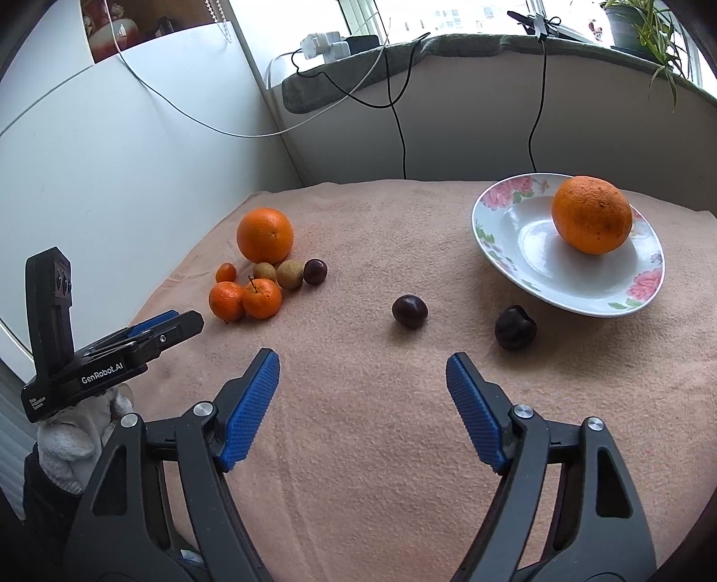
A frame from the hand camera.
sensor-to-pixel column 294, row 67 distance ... 0.466 meters
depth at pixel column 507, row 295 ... 0.184 meters
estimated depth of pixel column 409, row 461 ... 0.125 meters
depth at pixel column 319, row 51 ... 0.380 meters
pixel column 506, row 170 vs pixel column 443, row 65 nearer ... Pixel column 443, row 65
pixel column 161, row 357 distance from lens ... 0.243 meters
